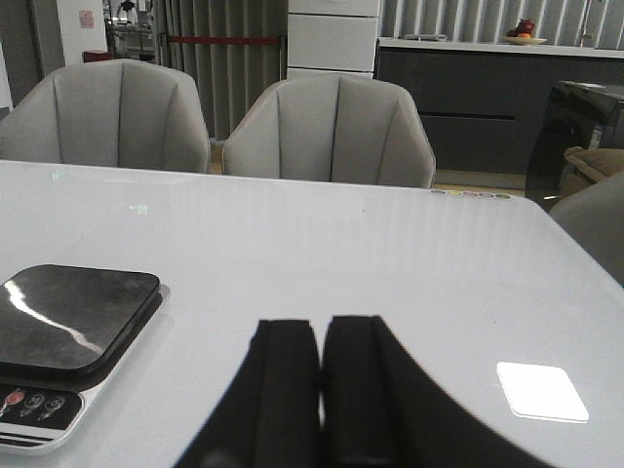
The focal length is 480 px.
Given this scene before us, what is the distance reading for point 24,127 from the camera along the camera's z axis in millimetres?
1104

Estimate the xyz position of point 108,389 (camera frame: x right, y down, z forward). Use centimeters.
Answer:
(-15.3, 12.8, 37.1)

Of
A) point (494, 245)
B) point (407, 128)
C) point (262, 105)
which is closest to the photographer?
point (494, 245)

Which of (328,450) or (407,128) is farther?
(407,128)

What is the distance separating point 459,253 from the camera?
0.63 meters

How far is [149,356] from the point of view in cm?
40.8

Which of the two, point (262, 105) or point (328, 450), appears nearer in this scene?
point (328, 450)

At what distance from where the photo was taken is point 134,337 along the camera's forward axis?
391mm

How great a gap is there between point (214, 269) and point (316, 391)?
488 mm

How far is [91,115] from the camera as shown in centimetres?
117.5

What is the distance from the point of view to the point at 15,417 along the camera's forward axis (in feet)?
1.02

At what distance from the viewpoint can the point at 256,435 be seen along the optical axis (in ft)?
0.23

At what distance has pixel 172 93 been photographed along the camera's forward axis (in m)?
1.15

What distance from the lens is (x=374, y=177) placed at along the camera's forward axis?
112.6cm

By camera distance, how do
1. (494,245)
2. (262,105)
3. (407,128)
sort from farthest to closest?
(262,105) → (407,128) → (494,245)

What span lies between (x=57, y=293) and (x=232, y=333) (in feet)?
0.52

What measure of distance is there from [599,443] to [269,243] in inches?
16.06

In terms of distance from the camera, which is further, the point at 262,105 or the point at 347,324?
the point at 262,105

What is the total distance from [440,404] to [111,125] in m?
1.26

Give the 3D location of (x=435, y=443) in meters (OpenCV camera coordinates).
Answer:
(0.017, 0.030, 0.066)

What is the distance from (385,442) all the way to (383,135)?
107.6 cm

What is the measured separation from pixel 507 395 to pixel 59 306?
0.38 metres

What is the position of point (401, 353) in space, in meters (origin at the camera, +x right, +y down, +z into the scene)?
(0.018, 0.025, 0.092)
